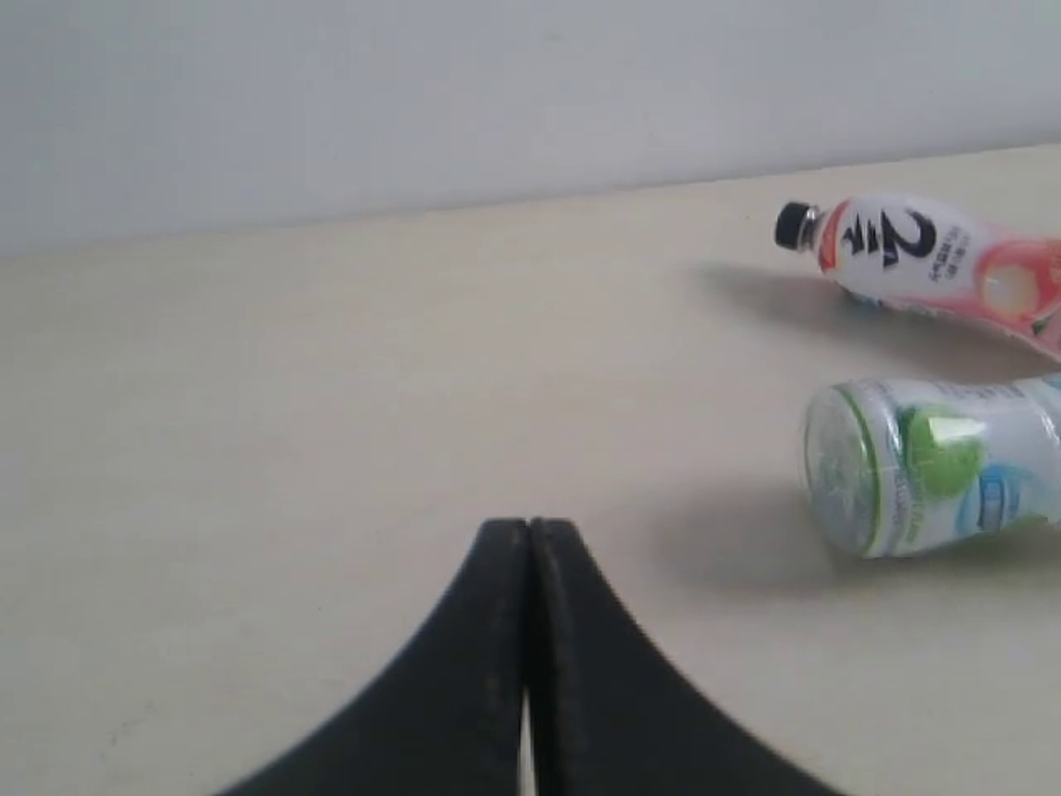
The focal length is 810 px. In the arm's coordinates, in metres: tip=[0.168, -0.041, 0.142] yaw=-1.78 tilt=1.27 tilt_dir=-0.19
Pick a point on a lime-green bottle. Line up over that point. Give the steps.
Lime-green bottle: pixel (937, 463)
Spot straight below the gripper: below the image
Gap right in the image ≈ 0.147 m
Gap up in the image ≈ 0.148 m
Image right, in the arm's axes = (cos(yaw), sin(yaw)) = (cos(-1.78), sin(-1.78)) = (-0.208, -0.978)
Image up, in the arm's axes = (-sin(yaw), cos(yaw)) = (0.978, -0.208)
Move = gap right × image right + gap up × image up = 0.147 × (-0.208, -0.978) + 0.148 × (0.978, -0.208) = (0.114, -0.175) m
Target = tip + move = (0.168, -0.041) + (0.114, -0.175) = (0.282, -0.216) m
Length of the move = √(0.114² + (-0.175)²) = 0.209 m
Already lined up (within 0.02 m)? 0.209 ≥ 0.02, so no
